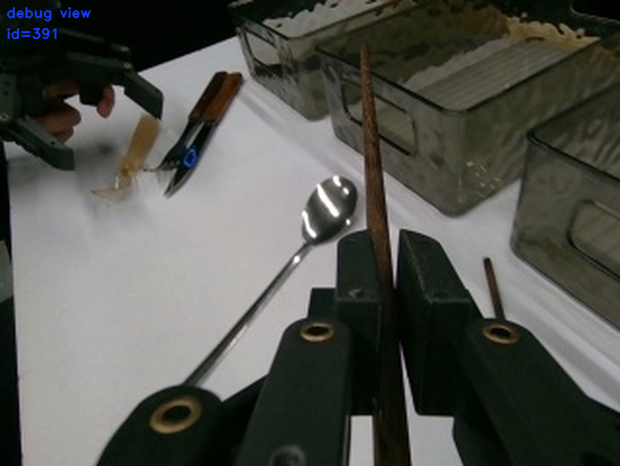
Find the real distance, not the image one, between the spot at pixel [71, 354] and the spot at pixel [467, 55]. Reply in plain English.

The distance of the spot at pixel [71, 354] from the spot at pixel [467, 55] is about 40.6 cm.

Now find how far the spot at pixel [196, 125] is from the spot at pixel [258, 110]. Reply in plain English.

The vector from the spot at pixel [258, 110] to the spot at pixel [196, 125] has a length of 6.3 cm.

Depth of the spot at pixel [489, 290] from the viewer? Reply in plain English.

Seen from the camera, the spot at pixel [489, 290] lies at a depth of 22.2 cm.

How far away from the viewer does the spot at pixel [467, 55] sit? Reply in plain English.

In camera coordinates, the spot at pixel [467, 55] has a depth of 39.7 cm.

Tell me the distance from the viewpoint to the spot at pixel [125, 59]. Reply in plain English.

The depth at the spot at pixel [125, 59] is 38.4 cm.

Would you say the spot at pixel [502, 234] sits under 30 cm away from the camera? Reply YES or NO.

YES

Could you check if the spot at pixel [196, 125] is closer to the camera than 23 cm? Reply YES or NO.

NO

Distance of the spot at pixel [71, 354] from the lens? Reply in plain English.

The camera sees the spot at pixel [71, 354] at a depth of 26.1 cm.

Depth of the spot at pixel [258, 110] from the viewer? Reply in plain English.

In camera coordinates, the spot at pixel [258, 110] has a depth of 43.1 cm.

